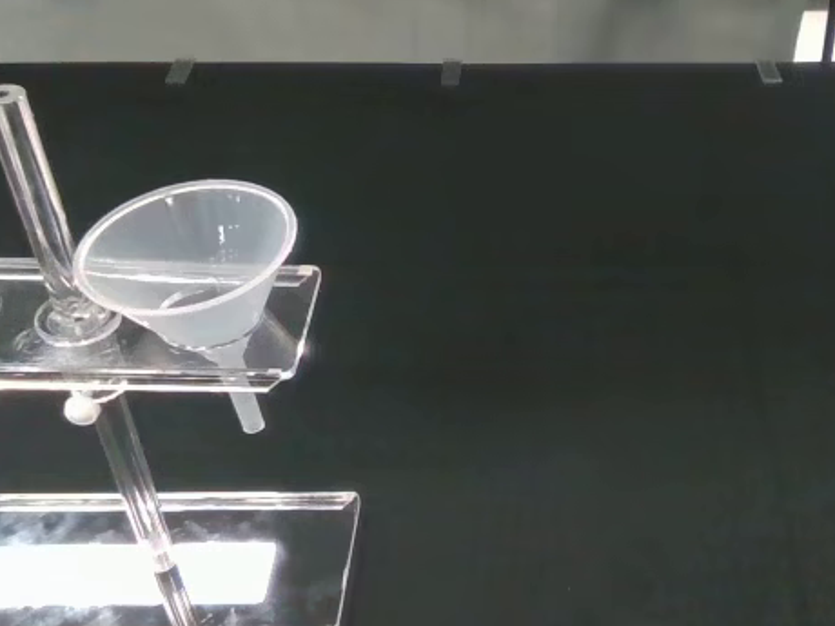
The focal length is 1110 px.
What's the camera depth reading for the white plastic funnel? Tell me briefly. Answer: It's about 49.0 cm away.
